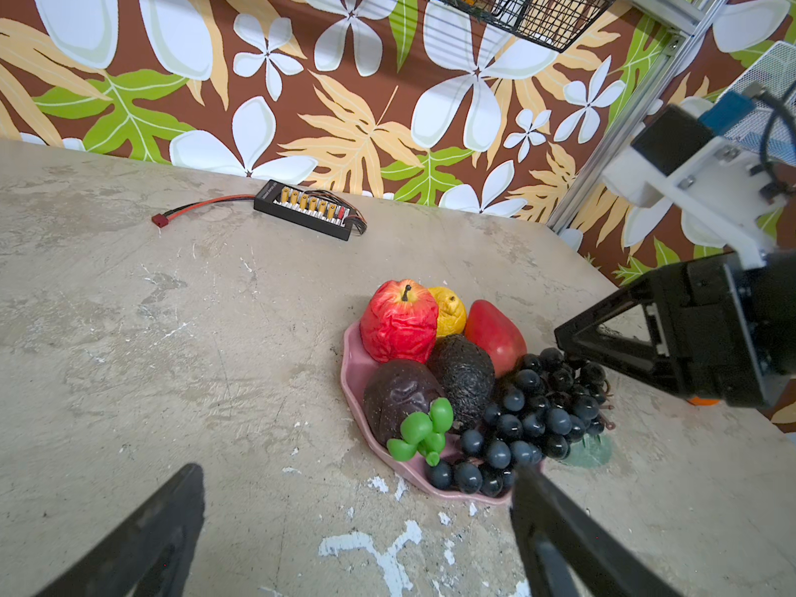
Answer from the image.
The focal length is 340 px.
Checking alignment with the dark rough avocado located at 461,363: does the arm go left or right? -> Right
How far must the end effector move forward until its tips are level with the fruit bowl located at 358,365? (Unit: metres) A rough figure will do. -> 0.18 m
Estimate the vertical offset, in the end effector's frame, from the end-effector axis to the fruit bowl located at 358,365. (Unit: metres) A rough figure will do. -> 0.10 m down
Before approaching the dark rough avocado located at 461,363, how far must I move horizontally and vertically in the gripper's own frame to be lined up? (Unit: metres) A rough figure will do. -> 0.08 m to the right, then 0.08 m down
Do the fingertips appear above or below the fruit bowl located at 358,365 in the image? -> Below
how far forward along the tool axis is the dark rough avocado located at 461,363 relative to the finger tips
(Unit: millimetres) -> 156 mm
